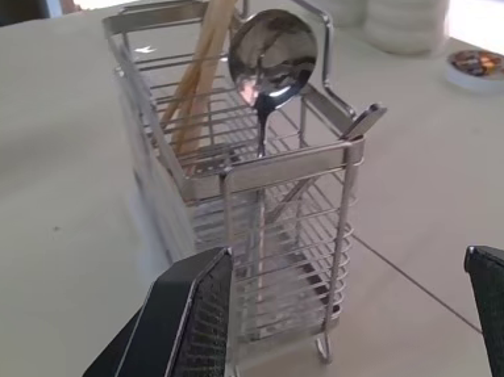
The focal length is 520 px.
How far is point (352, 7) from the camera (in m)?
0.67
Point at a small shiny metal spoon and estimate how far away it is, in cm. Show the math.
Pixel: (274, 45)
Edge pixels: (229, 58), (294, 96)
Span in the image = sqrt((294 - 229)^2 + (96 - 58)^2) = 75 px
True span: about 3.6 cm
Distance = focal length * true span / span in the image = 520 * 3.6 / 75 = 25.0 cm
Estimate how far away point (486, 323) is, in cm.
9.3
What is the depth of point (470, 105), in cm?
55.3
